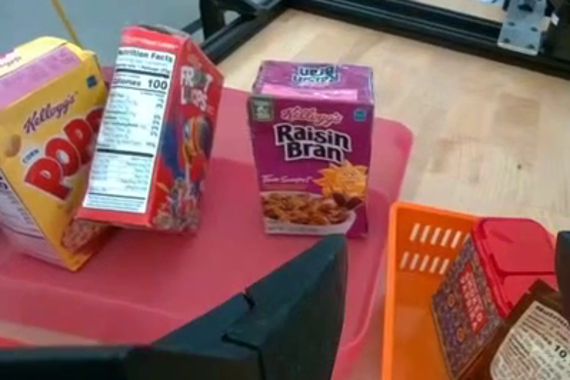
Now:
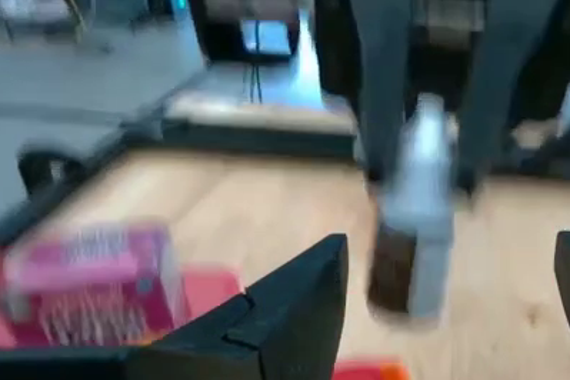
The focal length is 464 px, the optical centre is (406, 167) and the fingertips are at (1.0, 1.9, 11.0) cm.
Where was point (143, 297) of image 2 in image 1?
[355, 125]
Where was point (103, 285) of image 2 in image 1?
[329, 107]
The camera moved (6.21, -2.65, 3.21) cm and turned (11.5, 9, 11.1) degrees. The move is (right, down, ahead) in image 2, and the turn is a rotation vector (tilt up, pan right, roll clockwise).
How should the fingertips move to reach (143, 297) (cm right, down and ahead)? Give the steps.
Match in image 1: (355, 125)
Lens distortion: small
Corrected for the turn = (355, 125) rotated by (-11.5, -9, -11.1) degrees = (281, 237)
Parallax in x = 281 - 143 = 138 px
Pixels from centre = 281 - 406 = -125 px
Depth = (focal length · move right - pixels from centre · move ahead) / parallax = (464 · 6.21 - (-125) · 3.21) / 138 = (2881.44 - (-401.25)) / 138 = 3282.69 / 138 = 23.8 cm
Right of the camera ≈ -13.6 cm
Down from the camera ≈ 6.8 cm
From the fingertips = (right, down, depth) - fingertips = (-13.6, 6.8, 23.8) - (1.0, 1.9, 11.0) = (-14.6, 4.9, 12.8) cm
Between the fingers? no
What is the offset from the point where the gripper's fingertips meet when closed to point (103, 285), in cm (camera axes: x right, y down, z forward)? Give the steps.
Match in image 1: (329, 107)
Lens distortion: small
Corrected for the turn = (329, 107) rotated by (-11.5, -9, -11.1) degrees = (250, 223)
Parallax in x = 250 - 103 = 147 px
Pixels from centre = 250 - 406 = -156 px
Depth = (focal length · move right - pixels from centre · move ahead) / parallax = (464 · 6.21 - (-156) · 3.21) / 147 = (2881.44 - (-500.76)) / 147 = 3382.2 / 147 = 23.0 cm
Right of the camera ≈ -15.2 cm
Down from the camera ≈ 5.9 cm
From the fingertips = (right, down, depth) - fingertips = (-15.2, 5.9, 23.0) - (1.0, 1.9, 11.0) = (-16.2, 4.0, 12.0) cm
Between the fingers? no
